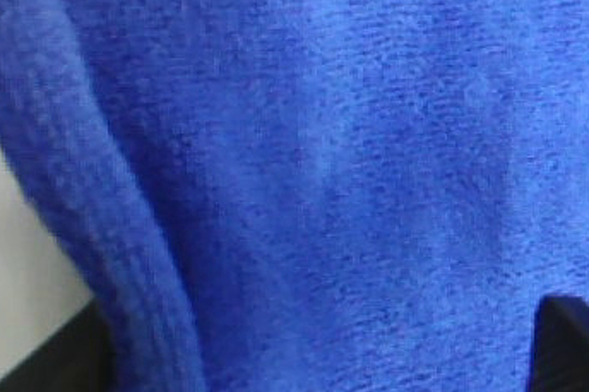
Input: Tell me the along-axis distance from the gripper's tips to the plush cloth at (439, 72).
Output: 3.0 centimetres.
Input: What planar nudge makes the fingers point straight at the plush cloth at (439, 72)?
Output: Right: 1.8 centimetres, up: 3.4 centimetres.
